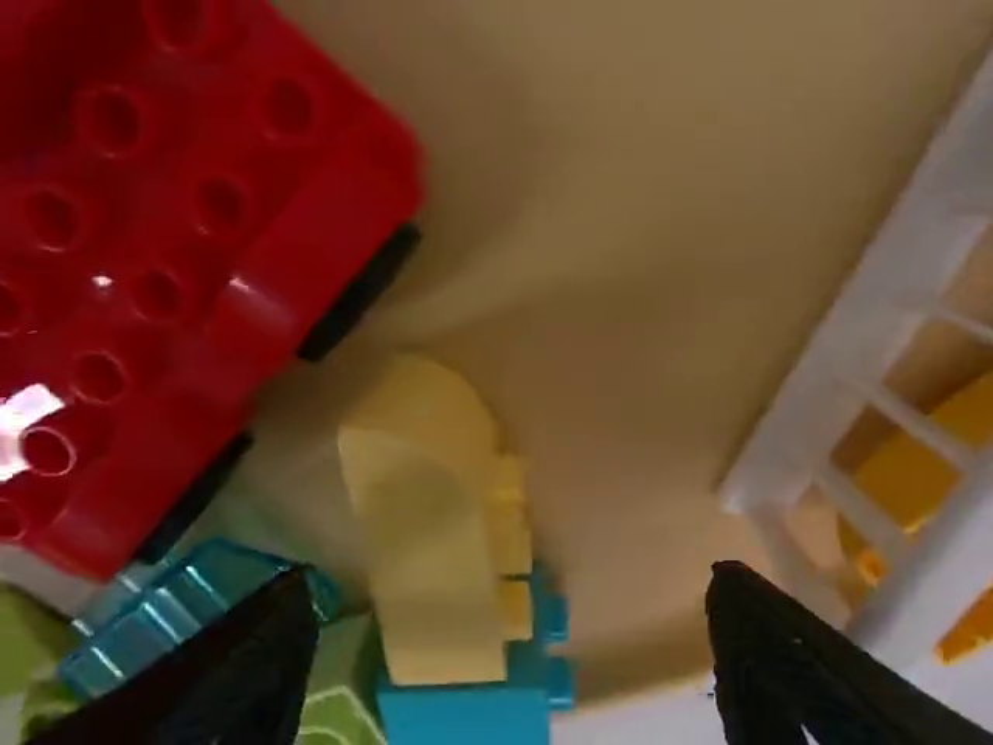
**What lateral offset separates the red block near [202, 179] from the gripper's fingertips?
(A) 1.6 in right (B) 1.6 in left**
B

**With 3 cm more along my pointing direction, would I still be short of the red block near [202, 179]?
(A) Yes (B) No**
B

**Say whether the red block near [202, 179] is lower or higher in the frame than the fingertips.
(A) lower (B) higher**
B

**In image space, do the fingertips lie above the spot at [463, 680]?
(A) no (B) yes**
B

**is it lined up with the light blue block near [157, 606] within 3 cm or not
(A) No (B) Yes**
A

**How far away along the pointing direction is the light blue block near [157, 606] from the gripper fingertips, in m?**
0.011 m

